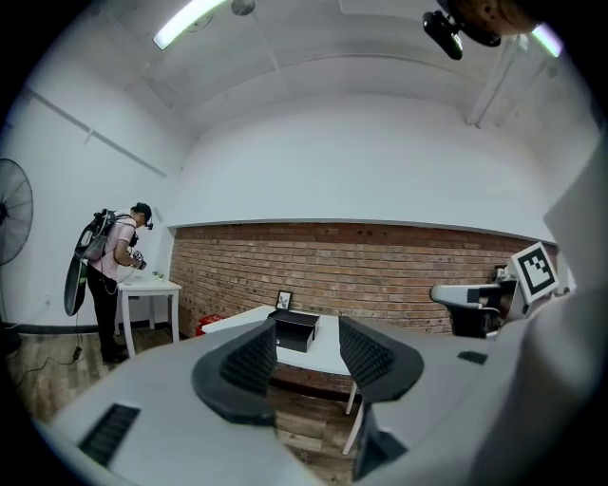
Which lies at the greater depth: the spot at pixel (397, 153) or the table at (322, 354)?
the spot at pixel (397, 153)

Which lies at the greater depth: the spot at pixel (294, 152) or the box at (294, 327)?
the spot at pixel (294, 152)

Which lies at the greater depth: the spot at pixel (395, 172) or the spot at pixel (338, 123)?
the spot at pixel (338, 123)

